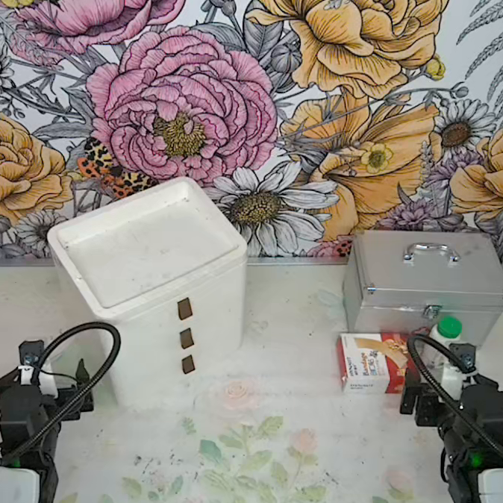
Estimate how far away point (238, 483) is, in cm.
92.1
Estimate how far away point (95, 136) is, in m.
1.043
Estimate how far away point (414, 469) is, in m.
0.938
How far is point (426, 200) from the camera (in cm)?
116.1
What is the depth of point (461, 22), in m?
0.897
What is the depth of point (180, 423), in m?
0.990
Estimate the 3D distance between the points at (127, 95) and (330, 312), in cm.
56.9
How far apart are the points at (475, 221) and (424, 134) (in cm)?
26.8
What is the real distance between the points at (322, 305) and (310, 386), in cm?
19.8
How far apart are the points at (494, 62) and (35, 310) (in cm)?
96.2
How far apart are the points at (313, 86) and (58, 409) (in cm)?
67.8
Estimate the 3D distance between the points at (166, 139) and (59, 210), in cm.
28.8
